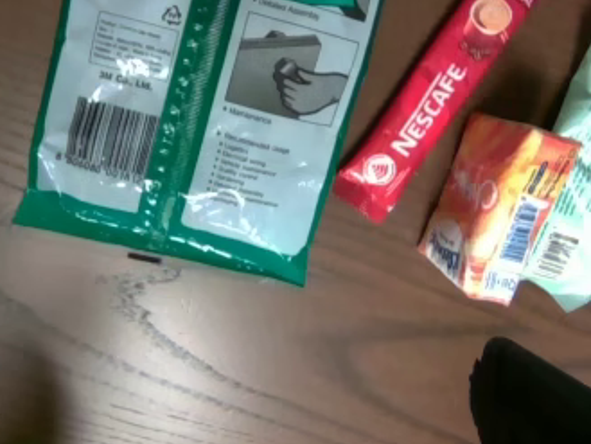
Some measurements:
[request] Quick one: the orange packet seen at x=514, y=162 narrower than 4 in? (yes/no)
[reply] Yes
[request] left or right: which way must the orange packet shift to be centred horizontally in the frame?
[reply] Left
